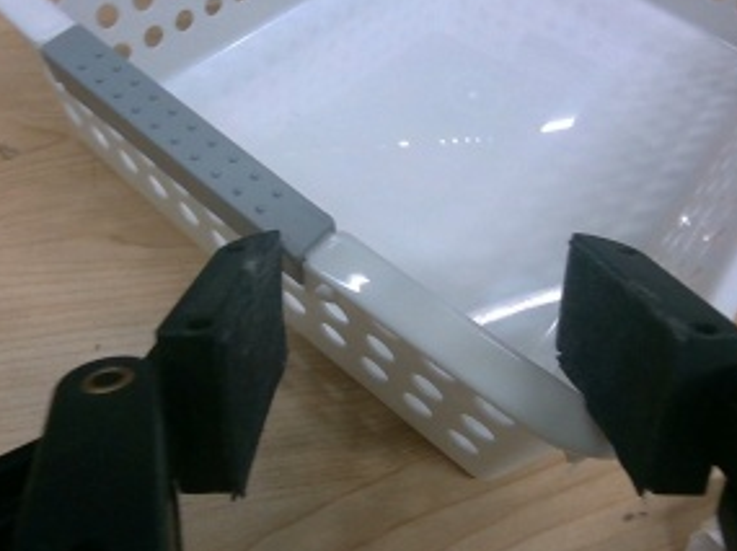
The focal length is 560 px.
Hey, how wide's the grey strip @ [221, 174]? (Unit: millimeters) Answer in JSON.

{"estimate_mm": 14}

